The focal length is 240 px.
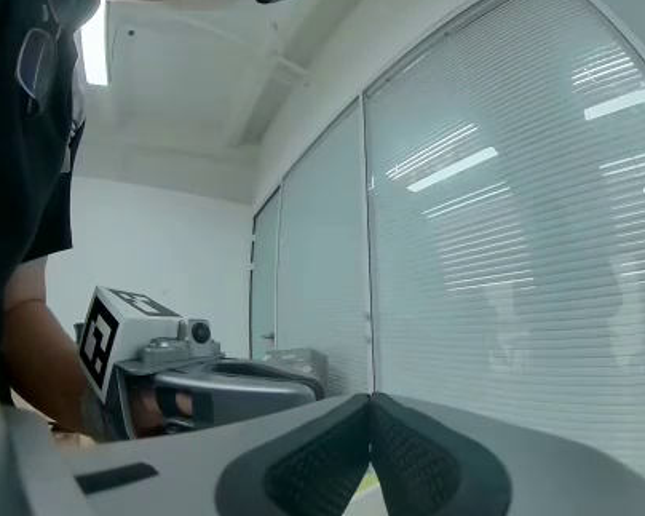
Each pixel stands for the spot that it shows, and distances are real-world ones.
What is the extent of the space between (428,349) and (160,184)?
3047 millimetres

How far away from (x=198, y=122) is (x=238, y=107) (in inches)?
25.97

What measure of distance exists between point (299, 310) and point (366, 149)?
1.001 meters

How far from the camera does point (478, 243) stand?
0.584 meters

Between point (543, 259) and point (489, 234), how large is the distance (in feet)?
0.540

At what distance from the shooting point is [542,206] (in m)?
0.434

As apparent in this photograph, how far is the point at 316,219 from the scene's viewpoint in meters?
1.433

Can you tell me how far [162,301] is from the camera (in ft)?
7.429

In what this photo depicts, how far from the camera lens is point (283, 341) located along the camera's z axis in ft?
5.504

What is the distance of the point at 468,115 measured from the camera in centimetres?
63.7

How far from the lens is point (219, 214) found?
2763mm

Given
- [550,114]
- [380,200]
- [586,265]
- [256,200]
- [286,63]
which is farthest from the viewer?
[256,200]

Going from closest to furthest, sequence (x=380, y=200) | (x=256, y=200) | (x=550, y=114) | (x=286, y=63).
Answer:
(x=550, y=114) → (x=380, y=200) → (x=286, y=63) → (x=256, y=200)

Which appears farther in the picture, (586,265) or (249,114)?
(249,114)

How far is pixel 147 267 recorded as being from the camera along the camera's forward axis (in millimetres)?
2270

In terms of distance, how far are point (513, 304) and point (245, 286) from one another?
2.613m

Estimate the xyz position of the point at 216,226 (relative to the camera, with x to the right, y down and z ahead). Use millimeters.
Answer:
(-1211, -365, 2718)

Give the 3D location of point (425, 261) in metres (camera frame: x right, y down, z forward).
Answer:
(0.335, 0.009, 0.739)

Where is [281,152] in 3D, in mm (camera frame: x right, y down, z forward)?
(-409, -1008, 2261)

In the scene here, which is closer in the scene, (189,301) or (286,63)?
(286,63)

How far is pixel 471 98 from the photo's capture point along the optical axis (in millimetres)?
628

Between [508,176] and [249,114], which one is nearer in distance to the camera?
[508,176]

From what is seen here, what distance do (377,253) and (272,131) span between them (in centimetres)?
251.2
